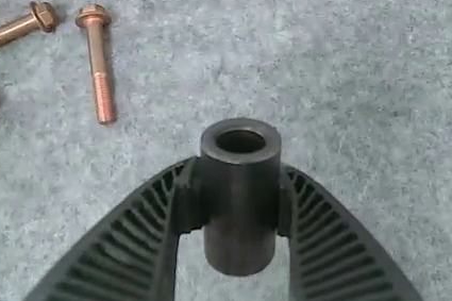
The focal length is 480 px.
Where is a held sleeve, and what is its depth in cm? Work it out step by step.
Pixel: (240, 239)
Endpoints: (235, 276), (239, 118)
Size in the image = √((239 - 235)² + (276 - 118)²) = 158 px
Actual size ≈ 4.3 cm
Depth = focal length · actual size / size in the image = 480 · 4.3 / 158 = 13.1 cm
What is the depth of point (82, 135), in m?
0.277
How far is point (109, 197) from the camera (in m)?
0.263
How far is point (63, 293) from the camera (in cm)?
8.2
